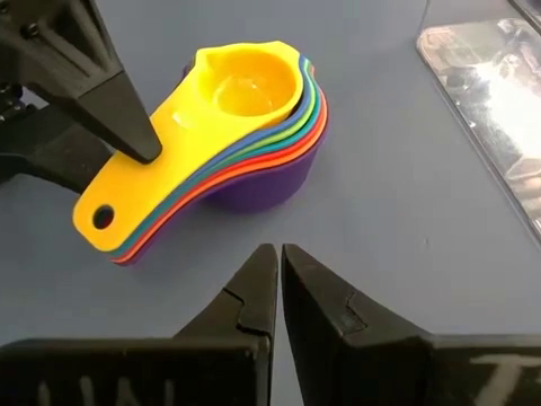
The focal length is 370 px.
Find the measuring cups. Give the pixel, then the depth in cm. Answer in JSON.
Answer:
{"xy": [231, 125], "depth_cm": 17.3}

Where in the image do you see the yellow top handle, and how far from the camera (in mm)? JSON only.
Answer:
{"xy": [168, 130], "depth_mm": 169}

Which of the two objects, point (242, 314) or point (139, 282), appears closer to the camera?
point (242, 314)

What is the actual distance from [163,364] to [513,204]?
0.27 metres

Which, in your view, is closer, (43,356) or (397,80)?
(43,356)

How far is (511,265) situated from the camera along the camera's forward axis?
222 millimetres

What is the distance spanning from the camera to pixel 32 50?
0.13 meters

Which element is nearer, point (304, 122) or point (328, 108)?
point (304, 122)

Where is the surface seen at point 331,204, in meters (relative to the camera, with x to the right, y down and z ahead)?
(0.038, 0.001, 0.233)

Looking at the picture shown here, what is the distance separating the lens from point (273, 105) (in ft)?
0.64

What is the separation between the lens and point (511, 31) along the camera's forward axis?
339 mm

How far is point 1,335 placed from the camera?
0.18 m

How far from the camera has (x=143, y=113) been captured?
0.513 ft

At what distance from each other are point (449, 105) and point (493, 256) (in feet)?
0.41

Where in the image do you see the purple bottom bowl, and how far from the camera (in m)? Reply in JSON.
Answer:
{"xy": [269, 186], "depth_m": 0.205}

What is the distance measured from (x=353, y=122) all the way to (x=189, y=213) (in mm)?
136

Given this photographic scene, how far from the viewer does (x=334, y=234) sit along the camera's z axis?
22.3 cm

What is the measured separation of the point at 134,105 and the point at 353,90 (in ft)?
0.61

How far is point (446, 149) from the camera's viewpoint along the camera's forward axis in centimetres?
26.3

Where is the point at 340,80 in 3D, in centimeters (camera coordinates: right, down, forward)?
(5.5, -9.7, 29.1)
